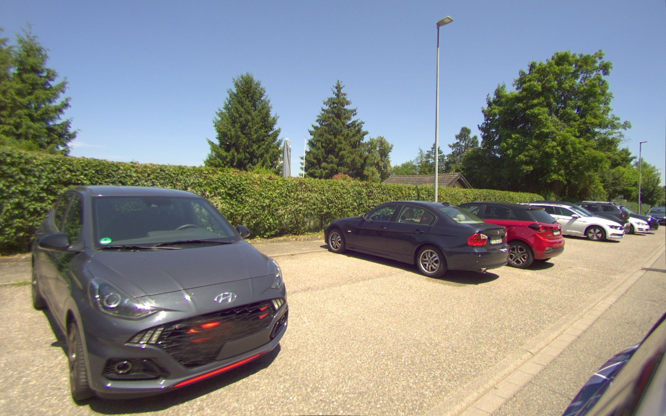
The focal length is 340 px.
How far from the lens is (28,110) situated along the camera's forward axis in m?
18.7

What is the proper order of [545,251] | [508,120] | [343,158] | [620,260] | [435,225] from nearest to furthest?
1. [435,225]
2. [545,251]
3. [620,260]
4. [343,158]
5. [508,120]

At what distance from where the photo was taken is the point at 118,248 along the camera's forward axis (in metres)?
2.73

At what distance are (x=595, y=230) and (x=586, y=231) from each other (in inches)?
12.8

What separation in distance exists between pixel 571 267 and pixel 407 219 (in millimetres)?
4369

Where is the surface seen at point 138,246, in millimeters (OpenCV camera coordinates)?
(-1553, 335, 2816)

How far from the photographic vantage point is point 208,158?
32971 mm

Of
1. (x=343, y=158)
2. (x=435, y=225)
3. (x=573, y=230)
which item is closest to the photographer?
(x=435, y=225)

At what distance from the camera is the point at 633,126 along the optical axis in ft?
88.8

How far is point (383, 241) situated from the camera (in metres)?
7.62

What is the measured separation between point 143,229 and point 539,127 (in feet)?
111

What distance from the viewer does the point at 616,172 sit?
2522 inches

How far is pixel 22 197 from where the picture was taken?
6258 millimetres

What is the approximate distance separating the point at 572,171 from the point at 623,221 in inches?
580

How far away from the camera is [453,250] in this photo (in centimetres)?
635

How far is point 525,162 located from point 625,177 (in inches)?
1884

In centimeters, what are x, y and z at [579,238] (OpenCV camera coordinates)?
(1098, 144, 1505)

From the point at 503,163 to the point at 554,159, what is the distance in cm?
764

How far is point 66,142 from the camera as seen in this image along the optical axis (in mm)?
21007

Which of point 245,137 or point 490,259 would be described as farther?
point 245,137

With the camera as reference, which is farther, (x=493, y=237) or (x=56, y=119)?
(x=56, y=119)

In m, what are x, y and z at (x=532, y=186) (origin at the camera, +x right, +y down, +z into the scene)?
(19.57, -1.65, 32.96)

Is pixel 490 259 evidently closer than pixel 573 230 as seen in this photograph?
Yes
